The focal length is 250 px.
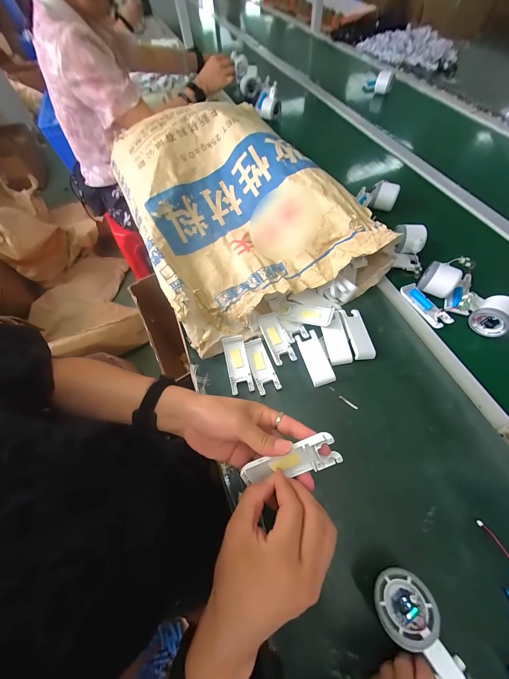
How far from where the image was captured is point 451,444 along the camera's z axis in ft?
1.220

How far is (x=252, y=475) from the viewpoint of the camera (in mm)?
269

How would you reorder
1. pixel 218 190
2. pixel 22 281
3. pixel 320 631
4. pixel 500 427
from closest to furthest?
1. pixel 320 631
2. pixel 500 427
3. pixel 218 190
4. pixel 22 281

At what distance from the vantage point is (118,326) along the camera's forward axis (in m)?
1.284

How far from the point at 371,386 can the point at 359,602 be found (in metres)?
0.274

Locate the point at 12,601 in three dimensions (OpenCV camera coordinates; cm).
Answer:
(-17.9, 19.3, 18.4)

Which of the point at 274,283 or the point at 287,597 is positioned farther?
the point at 274,283

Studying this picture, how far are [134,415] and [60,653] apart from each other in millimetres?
197

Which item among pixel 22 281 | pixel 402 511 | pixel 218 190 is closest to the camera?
pixel 402 511

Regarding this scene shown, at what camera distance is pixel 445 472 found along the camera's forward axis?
1.175ft

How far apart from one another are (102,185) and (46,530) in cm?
122.6

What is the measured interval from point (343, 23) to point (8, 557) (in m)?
2.261

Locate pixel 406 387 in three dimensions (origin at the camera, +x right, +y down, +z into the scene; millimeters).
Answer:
(249, 78, 408)

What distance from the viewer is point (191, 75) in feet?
3.864

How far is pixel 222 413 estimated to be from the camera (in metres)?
0.269

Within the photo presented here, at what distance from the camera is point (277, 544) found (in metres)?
0.202

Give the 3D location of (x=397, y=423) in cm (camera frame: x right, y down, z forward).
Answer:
(22.3, 13.1, 38.8)

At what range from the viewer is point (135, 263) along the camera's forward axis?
1.390 metres

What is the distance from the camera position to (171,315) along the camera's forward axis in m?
1.068

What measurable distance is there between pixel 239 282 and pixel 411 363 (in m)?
0.352

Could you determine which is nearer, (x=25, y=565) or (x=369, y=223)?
(x=25, y=565)

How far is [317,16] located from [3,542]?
2304mm

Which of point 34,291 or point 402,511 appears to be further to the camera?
point 34,291
